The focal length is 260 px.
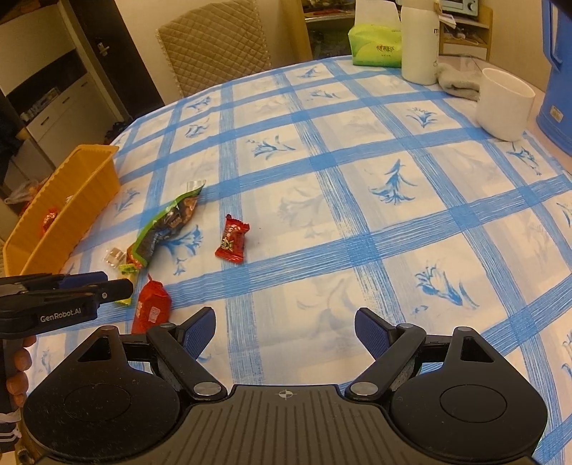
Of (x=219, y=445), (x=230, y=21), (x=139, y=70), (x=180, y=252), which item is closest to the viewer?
(x=219, y=445)

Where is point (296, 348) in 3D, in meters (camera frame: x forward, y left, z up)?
(0.188, -0.008, -0.074)

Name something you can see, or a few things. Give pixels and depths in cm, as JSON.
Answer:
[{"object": "quilted chair", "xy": [215, 39], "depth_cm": 83.4}]

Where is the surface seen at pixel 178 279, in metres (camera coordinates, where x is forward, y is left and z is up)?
(0.244, 0.104, -0.031)

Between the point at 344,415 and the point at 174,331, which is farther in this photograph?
the point at 174,331

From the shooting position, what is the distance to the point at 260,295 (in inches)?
8.58

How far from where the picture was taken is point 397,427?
0.043 m

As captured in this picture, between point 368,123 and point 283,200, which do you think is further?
point 368,123

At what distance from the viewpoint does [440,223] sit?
0.712 feet

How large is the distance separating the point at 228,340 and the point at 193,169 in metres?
0.240

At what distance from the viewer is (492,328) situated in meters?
0.156

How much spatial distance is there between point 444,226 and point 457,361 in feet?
0.620

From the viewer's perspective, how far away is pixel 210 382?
6.0cm

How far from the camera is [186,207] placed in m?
0.273

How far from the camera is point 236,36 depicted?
83.9 centimetres

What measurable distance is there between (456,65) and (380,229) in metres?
0.545

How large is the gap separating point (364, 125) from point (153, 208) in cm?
29.6

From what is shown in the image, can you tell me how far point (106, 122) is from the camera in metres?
2.239
